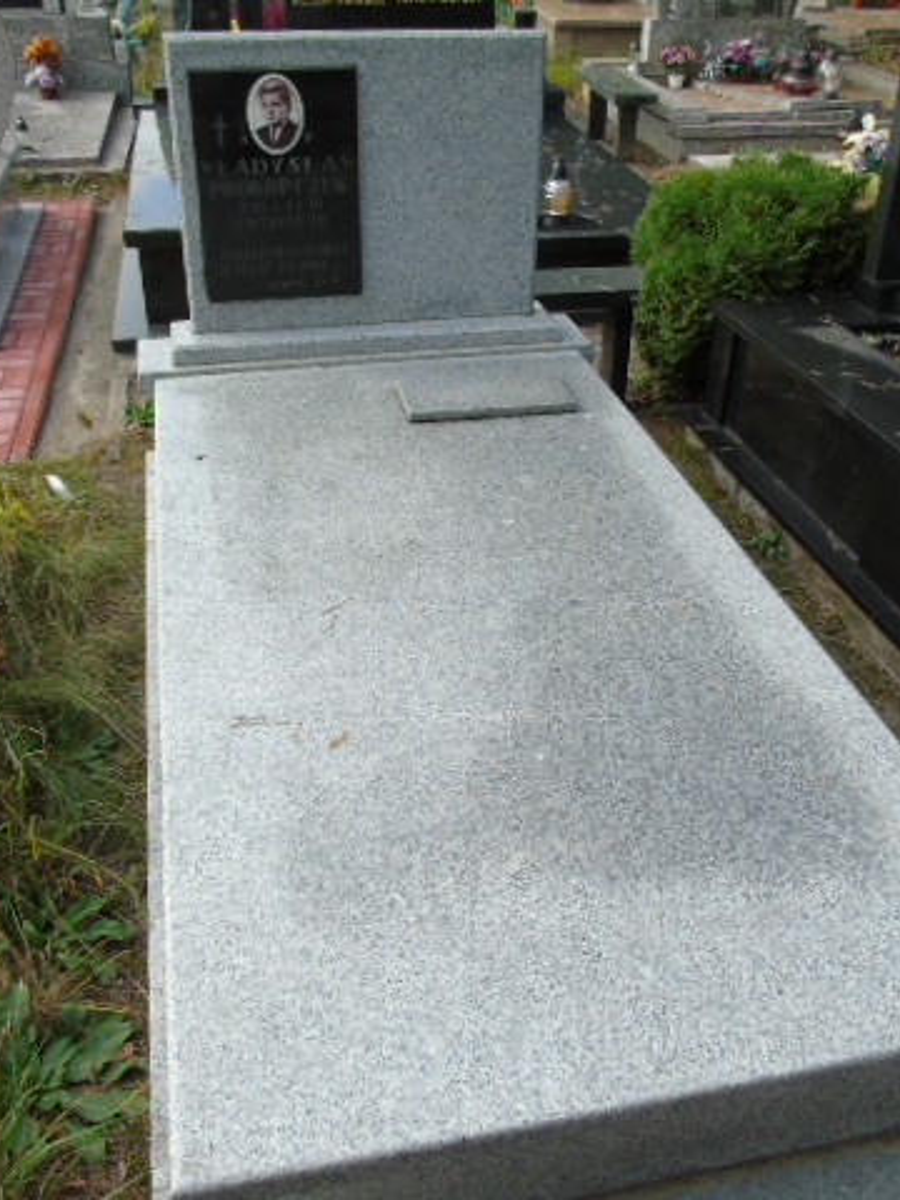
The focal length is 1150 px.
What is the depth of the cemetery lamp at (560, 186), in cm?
495.8
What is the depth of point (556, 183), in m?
4.903
